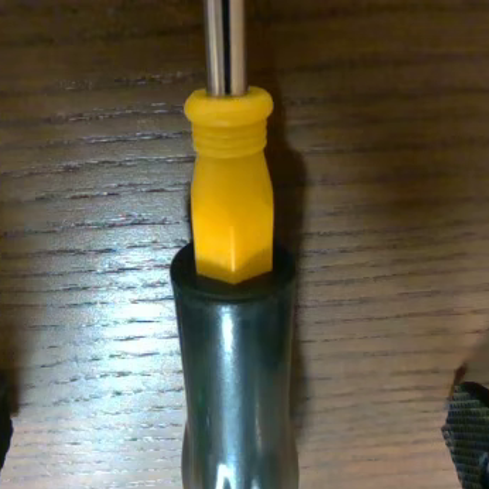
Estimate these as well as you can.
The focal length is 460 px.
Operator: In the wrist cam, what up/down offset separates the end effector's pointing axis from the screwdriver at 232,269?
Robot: up by 1.7 inches
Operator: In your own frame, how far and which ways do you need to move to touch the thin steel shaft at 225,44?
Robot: right by 0.0 inches, then up by 2.8 inches, then back by 0.5 inches
